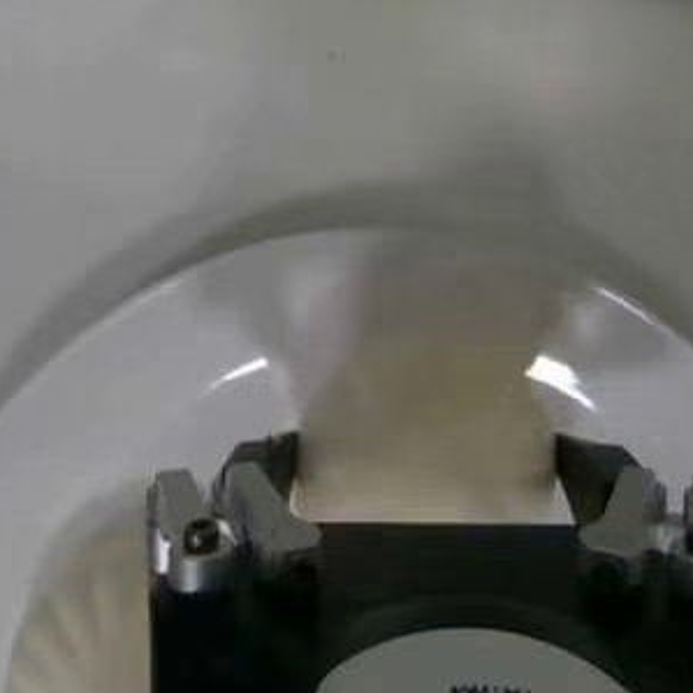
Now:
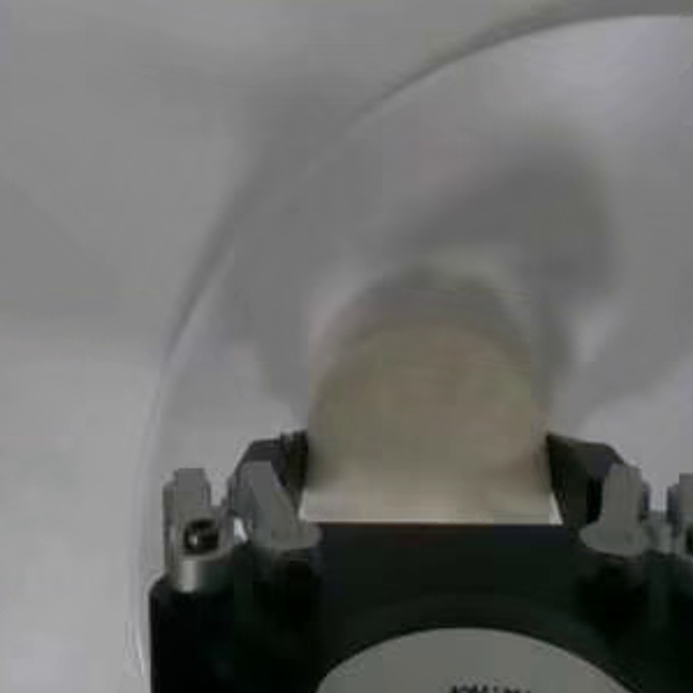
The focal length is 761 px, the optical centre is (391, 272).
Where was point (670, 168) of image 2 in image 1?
[369, 353]
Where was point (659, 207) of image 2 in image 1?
[363, 389]
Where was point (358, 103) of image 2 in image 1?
[90, 309]
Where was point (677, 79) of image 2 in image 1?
[363, 278]
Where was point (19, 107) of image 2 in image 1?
out of view
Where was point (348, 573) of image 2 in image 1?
on the gripper
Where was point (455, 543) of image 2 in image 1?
on the gripper
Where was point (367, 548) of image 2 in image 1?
on the gripper
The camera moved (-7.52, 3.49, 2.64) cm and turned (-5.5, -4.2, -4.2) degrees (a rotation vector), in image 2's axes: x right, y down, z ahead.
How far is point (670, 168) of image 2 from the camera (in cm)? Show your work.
In image 1: (369, 353)
Lens distortion: small
With the camera's turn undone = (369, 353) rotated by (5.5, 4.2, 4.2) degrees = (422, 280)
Shift in x = 422 - 670 = -248 px
Pixels from centre = 422 - 391 = 31 px
Depth = (focal length * move right - pixels from centre * move ahead) / shift = (761 * (-7.52) - 31 * 2.64) / (-248) = (-5722.72 - 81.84) / (-248) = -5804.56 / (-248) = 23.4 cm
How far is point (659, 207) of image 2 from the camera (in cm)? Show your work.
In image 1: (363, 389)
Lens distortion: small
With the camera's turn undone = (363, 389) rotated by (5.5, 4.2, 4.2) degrees = (413, 315)
Shift in x = 413 - 659 = -246 px
Pixels from centre = 413 - 391 = 22 px
Depth = (focal length * move right - pixels from centre * move ahead) / shift = (761 * (-7.52) - 22 * 2.64) / (-246) = (-5722.72 - 58.08) / (-246) = -5780.8 / (-246) = 23.5 cm
